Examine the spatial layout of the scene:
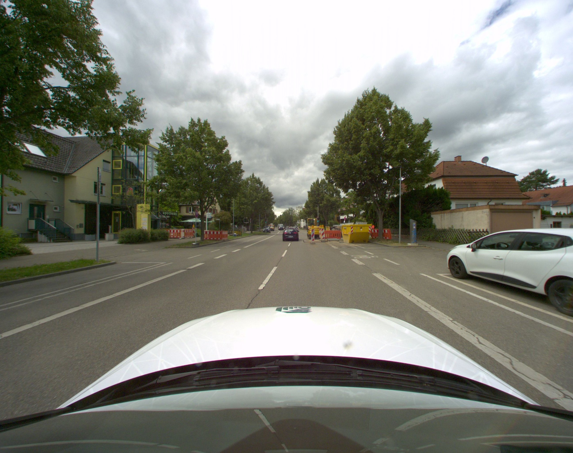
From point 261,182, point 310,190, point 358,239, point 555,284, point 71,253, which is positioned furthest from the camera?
point 310,190

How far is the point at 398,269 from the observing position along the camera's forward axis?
7.41 metres

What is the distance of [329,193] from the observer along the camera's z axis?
4879 cm

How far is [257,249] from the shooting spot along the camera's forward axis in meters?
15.0

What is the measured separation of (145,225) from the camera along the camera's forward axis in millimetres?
19261

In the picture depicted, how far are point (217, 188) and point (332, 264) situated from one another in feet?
49.3

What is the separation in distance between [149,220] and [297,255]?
50.6 feet

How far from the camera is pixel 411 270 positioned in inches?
284

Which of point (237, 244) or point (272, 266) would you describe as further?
point (237, 244)

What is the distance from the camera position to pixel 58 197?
19918 millimetres

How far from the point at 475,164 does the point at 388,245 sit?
21367 mm

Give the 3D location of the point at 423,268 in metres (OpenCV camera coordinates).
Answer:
(4.66, 1.49, 7.50)

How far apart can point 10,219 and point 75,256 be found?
39.7 ft

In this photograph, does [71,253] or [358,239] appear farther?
[358,239]

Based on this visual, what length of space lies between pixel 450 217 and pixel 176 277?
1940cm

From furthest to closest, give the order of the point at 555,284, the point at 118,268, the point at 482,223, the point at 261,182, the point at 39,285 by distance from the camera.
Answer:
the point at 261,182 > the point at 482,223 > the point at 118,268 > the point at 39,285 > the point at 555,284

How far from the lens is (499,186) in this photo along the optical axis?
2397 centimetres

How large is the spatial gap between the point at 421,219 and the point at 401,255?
409 inches

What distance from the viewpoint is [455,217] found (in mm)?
16587

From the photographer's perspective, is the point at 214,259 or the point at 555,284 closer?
the point at 555,284

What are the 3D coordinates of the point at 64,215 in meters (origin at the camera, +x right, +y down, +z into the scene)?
(-21.46, -0.93, 20.37)

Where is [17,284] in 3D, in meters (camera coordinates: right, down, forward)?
(-7.96, 1.69, 6.24)

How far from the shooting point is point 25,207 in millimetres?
17563
